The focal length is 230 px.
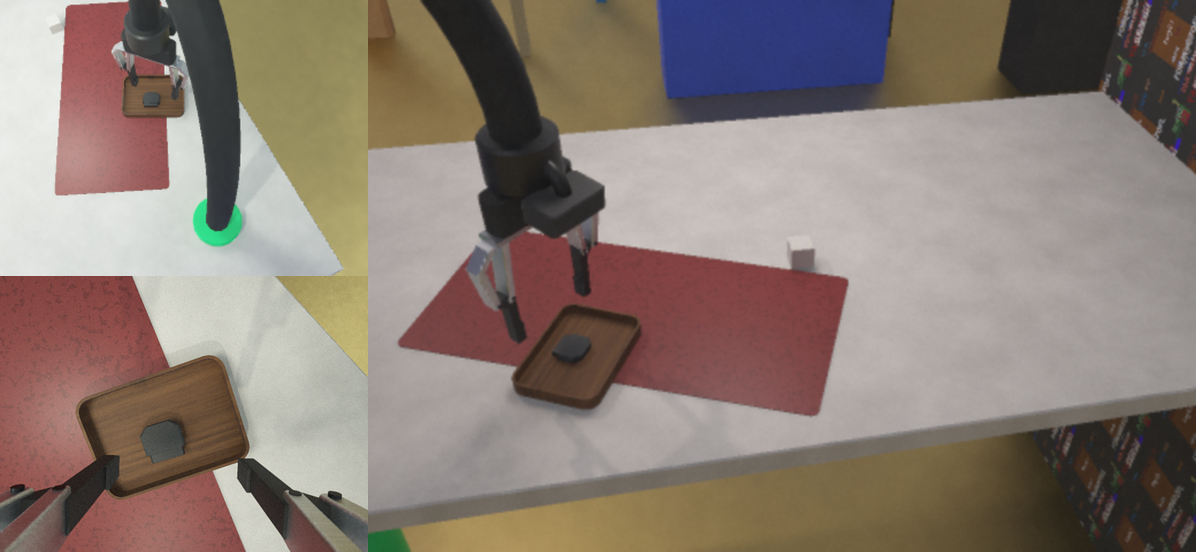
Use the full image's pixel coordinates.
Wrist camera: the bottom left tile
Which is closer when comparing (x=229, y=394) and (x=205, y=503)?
(x=229, y=394)

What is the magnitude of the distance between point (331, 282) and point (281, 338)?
38.77 inches

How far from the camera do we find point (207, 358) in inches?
7.24

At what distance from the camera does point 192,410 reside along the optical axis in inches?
7.91

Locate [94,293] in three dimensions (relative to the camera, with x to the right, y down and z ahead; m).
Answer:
(-0.075, -0.100, 0.192)

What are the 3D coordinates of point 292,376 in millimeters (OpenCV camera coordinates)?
(95, -33, 202)

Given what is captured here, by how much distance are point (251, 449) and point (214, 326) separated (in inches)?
4.50

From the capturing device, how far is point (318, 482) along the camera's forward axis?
8.40 inches

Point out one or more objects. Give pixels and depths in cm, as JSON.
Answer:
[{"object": "tray", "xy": [159, 401], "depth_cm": 20.0}, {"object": "plug", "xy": [163, 441], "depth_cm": 19.3}]

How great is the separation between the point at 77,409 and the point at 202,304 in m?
0.136

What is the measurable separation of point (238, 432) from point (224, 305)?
0.109 metres

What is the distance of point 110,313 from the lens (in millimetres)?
194

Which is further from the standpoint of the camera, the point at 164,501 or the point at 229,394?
the point at 164,501

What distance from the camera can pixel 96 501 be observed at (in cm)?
21.4

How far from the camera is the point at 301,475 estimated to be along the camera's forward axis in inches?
8.37

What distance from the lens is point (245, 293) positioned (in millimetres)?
194

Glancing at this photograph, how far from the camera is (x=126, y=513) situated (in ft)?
0.707
